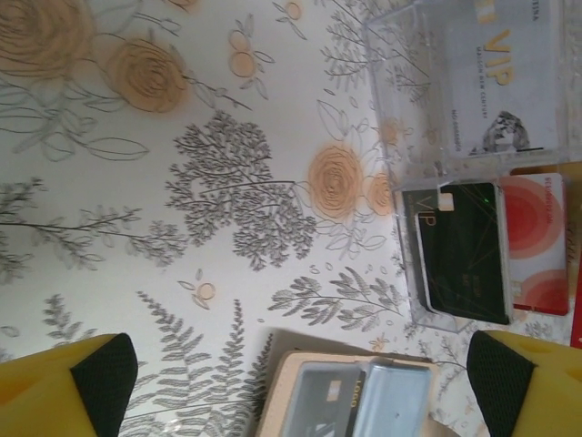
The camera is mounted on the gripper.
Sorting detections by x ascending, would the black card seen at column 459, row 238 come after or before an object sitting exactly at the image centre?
after
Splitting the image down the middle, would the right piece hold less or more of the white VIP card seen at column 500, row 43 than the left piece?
more
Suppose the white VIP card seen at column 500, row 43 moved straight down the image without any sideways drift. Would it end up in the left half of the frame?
no
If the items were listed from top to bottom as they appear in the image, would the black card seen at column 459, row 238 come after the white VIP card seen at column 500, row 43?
yes
